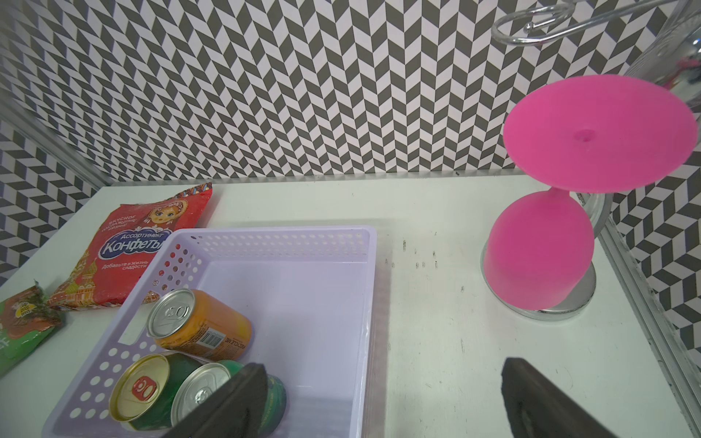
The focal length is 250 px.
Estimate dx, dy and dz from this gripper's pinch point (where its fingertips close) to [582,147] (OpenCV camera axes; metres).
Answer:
(0.108, -0.089, 0.029)

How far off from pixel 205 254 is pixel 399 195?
374mm

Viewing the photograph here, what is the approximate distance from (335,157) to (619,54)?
476 millimetres

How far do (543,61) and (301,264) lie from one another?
0.48m

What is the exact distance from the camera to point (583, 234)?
179 millimetres

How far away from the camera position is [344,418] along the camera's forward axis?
292 millimetres

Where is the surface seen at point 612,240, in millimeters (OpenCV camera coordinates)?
(396, 17, 397)

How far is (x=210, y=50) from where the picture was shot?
39.6 centimetres

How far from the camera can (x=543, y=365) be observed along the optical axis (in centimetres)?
30.5

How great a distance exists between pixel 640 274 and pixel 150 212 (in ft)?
2.79

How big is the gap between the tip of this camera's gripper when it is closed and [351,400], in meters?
0.26

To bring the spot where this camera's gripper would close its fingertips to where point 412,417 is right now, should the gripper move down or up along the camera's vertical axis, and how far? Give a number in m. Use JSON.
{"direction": "down", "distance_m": 0.156}

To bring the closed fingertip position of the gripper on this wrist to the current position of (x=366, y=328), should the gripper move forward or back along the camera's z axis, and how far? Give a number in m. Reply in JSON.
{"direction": "forward", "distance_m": 0.178}

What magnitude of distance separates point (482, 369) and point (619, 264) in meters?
0.27

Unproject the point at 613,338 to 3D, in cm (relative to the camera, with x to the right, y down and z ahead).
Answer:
(31.5, 13.2, 31.3)

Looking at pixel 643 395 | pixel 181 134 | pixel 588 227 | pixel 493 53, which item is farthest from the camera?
pixel 181 134

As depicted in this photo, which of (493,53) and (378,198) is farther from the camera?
(378,198)

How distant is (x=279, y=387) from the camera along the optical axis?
0.30m

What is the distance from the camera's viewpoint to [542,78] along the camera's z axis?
39.0 centimetres

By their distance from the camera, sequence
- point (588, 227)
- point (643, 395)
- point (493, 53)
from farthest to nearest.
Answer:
point (493, 53), point (643, 395), point (588, 227)

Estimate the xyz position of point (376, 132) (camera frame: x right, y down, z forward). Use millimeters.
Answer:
(18, -175, 479)

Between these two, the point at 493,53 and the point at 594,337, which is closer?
the point at 594,337

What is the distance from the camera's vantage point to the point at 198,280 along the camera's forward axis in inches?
16.73

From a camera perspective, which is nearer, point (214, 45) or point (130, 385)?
point (130, 385)

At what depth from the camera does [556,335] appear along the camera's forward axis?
322mm

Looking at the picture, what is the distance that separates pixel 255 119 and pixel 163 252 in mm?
272

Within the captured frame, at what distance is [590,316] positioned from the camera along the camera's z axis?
331mm
